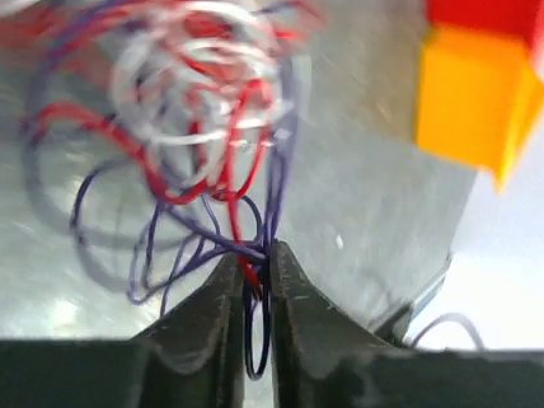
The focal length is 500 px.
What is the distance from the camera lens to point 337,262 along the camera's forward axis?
394mm

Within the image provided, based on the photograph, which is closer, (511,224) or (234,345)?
(234,345)

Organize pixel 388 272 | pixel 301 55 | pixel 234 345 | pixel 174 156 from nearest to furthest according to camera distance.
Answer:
pixel 234 345 → pixel 174 156 → pixel 301 55 → pixel 388 272

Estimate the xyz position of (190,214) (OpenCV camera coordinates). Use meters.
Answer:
(-0.035, 0.004, 0.216)

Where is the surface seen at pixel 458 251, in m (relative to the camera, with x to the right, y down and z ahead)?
(0.307, 0.077, 0.829)

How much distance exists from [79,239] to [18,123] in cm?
4.9

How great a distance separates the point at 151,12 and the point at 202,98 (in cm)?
3.2

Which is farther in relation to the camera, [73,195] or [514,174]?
[514,174]

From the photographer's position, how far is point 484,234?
79.9 cm

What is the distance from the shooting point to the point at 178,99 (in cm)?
16.6

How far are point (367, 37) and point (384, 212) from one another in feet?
0.65

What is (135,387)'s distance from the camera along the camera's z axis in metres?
0.03

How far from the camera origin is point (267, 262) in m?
0.12

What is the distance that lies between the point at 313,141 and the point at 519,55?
15.2cm

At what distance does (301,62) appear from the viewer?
0.784 feet

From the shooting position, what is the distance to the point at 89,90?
15.0cm

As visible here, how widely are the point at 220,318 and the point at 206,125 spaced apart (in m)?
0.10

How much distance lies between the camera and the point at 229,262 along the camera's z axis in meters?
0.12

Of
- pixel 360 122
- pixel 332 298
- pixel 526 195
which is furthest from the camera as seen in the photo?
pixel 526 195

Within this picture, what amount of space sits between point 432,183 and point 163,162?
423 mm

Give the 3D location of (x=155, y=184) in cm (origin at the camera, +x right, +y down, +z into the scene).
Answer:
(-4.4, -0.7, 18.9)

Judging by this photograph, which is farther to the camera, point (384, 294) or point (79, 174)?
point (384, 294)

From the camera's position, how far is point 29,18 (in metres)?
0.13
